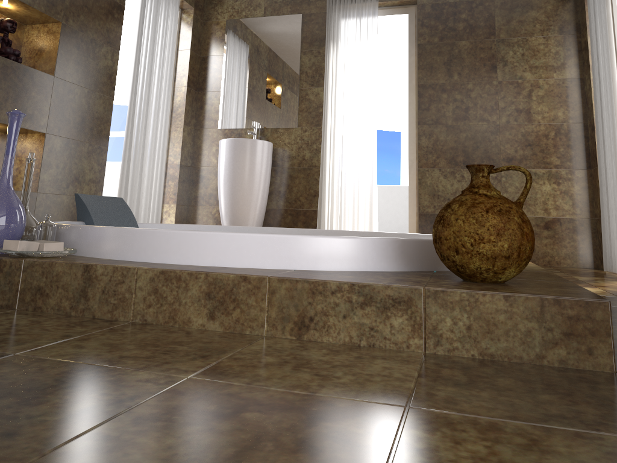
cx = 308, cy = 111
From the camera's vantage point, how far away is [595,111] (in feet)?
11.5

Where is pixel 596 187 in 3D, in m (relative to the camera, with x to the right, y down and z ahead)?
(2.07, 0.54, 3.74)

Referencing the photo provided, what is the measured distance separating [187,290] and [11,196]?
2.14ft

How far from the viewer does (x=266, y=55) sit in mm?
4847

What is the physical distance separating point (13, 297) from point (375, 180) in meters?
3.28

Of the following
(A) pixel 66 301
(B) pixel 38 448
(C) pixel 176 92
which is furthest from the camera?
(C) pixel 176 92

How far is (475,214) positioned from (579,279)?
2.11 meters

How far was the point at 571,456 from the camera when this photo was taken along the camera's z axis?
0.57m

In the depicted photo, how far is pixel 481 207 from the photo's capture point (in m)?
1.16

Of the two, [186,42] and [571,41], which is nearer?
[571,41]

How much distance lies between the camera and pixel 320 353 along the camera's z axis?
98 centimetres

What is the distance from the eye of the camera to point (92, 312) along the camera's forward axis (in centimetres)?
124

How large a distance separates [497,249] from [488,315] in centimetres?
16

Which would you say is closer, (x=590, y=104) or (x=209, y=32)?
(x=590, y=104)

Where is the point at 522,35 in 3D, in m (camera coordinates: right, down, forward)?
(1.74, -0.62, 4.24)

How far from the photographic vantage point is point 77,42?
3431 mm

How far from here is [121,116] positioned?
15.8 ft

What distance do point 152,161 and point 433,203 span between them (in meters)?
2.26

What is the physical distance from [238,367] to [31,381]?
1.01 ft

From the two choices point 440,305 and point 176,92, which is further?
point 176,92

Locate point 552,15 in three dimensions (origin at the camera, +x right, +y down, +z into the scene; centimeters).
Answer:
(197, -78, 421)

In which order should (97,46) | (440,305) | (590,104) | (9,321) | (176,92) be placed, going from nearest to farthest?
(440,305)
(9,321)
(97,46)
(590,104)
(176,92)

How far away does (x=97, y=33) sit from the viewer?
3.62 metres
